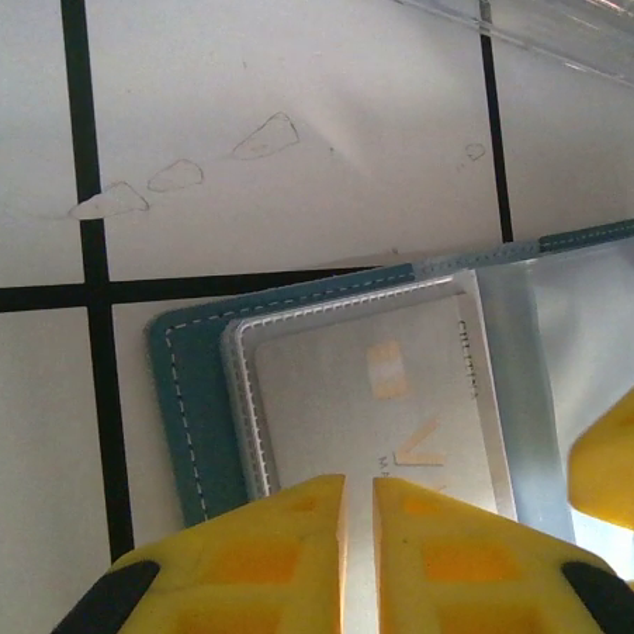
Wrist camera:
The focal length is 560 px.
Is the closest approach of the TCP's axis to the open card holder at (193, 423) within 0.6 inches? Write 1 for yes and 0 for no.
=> 0
